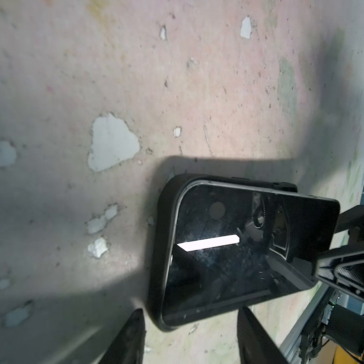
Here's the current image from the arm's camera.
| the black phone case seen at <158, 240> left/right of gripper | left |
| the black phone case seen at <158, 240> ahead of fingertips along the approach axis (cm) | 1.5 |
